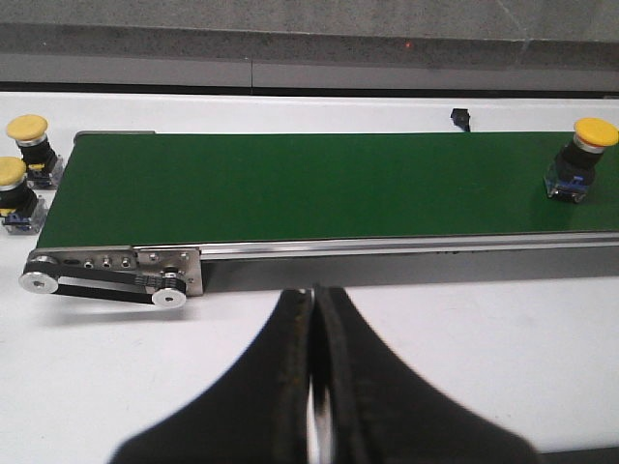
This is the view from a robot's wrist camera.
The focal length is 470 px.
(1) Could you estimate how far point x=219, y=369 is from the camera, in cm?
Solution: Close to 39.0 cm.
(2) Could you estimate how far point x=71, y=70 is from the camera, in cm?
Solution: Close to 63.2 cm.
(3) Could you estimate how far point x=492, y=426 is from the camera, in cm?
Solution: Close to 6.2 cm.
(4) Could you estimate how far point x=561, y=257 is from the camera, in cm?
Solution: Close to 49.9 cm.
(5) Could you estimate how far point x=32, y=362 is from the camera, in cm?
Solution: Close to 38.4 cm.
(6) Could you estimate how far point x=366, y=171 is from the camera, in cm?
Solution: Close to 46.9 cm.
